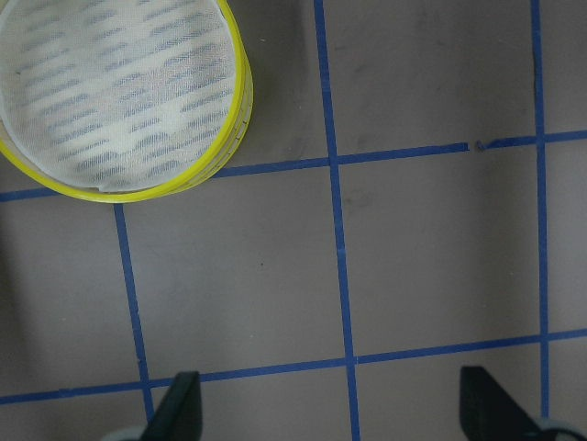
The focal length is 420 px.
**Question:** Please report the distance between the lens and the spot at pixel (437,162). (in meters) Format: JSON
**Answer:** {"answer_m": 0.478}

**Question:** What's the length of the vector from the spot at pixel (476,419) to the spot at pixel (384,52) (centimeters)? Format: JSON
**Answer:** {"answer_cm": 40.9}

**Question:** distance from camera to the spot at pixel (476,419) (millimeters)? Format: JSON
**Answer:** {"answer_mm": 132}

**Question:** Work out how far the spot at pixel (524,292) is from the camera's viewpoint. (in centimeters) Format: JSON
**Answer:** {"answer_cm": 50.3}

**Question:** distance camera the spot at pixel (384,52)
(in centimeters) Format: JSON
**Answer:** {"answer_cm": 46.0}

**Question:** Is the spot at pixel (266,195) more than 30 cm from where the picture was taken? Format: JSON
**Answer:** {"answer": true}

